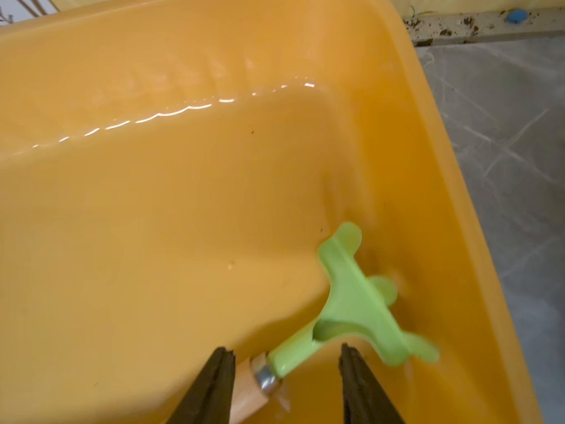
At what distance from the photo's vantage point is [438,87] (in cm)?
20.0

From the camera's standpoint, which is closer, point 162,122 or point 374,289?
point 374,289

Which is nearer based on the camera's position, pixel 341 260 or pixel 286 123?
pixel 341 260

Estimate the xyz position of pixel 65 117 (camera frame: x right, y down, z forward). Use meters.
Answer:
(-0.145, -0.059, 0.182)

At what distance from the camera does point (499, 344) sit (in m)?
0.107

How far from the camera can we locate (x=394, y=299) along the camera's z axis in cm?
16.7

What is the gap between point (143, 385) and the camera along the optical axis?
16.9 centimetres

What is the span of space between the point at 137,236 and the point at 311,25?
164 millimetres

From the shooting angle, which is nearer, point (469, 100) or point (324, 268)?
point (324, 268)

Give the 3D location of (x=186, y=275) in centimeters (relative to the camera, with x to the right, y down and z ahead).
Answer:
(-6.2, 3.8, 17.9)

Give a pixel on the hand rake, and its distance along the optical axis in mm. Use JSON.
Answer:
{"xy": [354, 297], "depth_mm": 165}

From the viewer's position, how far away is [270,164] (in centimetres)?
18.7

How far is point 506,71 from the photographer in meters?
0.200

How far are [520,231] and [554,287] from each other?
0.035 meters

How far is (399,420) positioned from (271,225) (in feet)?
0.415

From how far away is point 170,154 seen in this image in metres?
0.191

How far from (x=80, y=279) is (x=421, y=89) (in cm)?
22.1

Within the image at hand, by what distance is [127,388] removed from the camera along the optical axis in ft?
0.554
